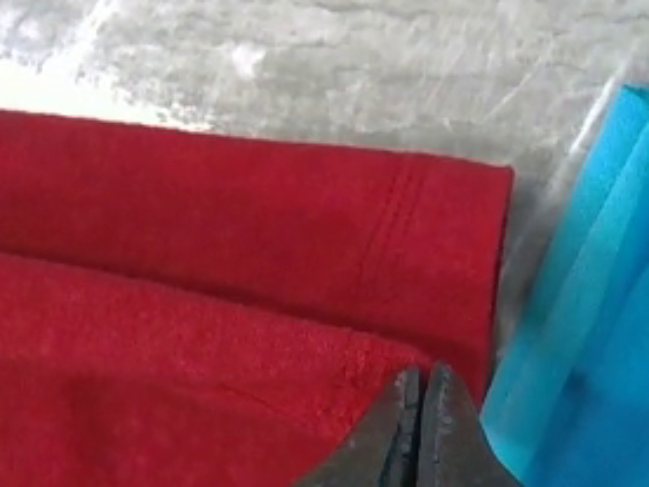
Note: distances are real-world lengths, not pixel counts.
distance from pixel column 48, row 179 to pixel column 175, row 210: 1.2 inches
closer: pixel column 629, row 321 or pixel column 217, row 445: pixel column 629, row 321
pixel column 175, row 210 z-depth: 8.8 inches
